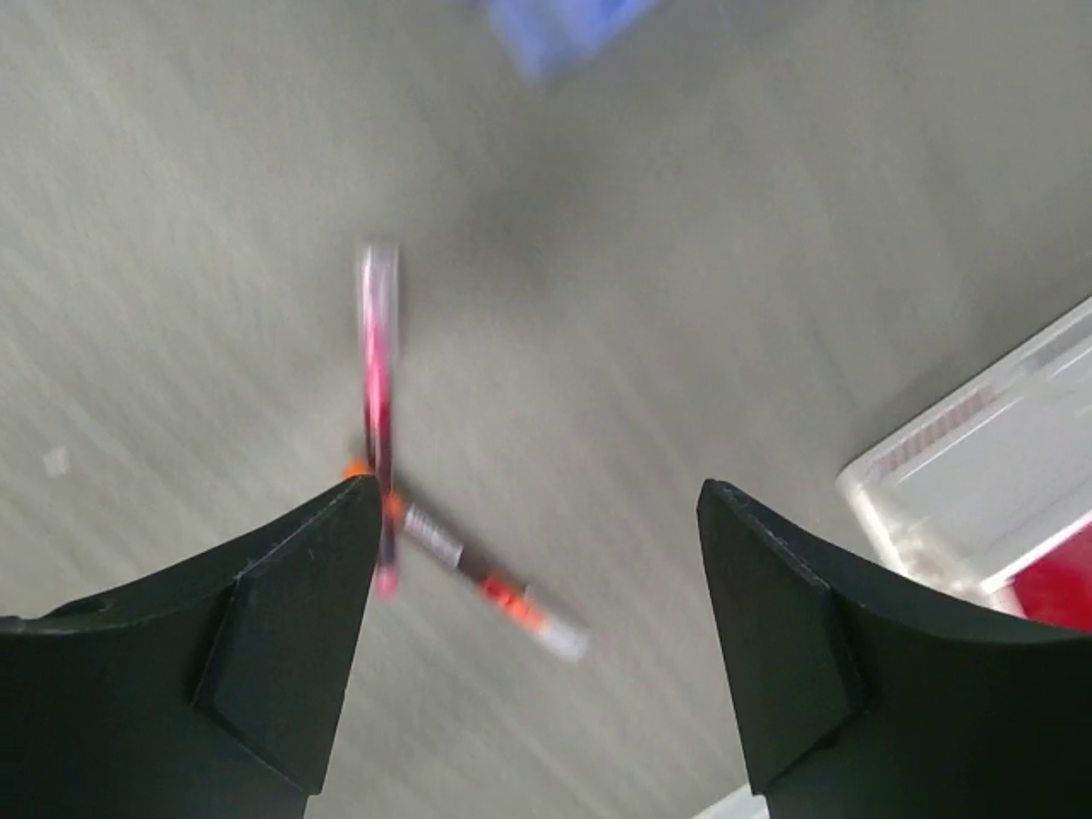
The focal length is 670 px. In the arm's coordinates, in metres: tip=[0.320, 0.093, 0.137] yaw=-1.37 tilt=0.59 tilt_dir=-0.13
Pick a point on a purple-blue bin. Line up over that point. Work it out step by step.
Purple-blue bin: pixel (551, 34)
Where the gripper would land: (476, 360)
Offset right in the image ~ 0.028 m
Offset up in the image ~ 0.115 m
Image right, in the arm's axes = (cos(yaw), sin(yaw)) = (cos(-1.37), sin(-1.37)) = (0.199, -0.980)
Image up, in the arm's axes = (-sin(yaw), cos(yaw)) = (0.980, 0.199)
Move = offset right * image right + offset up * image up = 0.028 * (0.199, -0.980) + 0.115 * (0.980, 0.199) = (0.118, -0.005) m
New position = tip + move = (0.320, 0.093) + (0.118, -0.005) = (0.438, 0.088) m
Length of the move = sqrt(0.118**2 + (-0.005)**2) = 0.118 m
Lined up to begin with (within 0.02 m)? 0.118 >= 0.02, so no
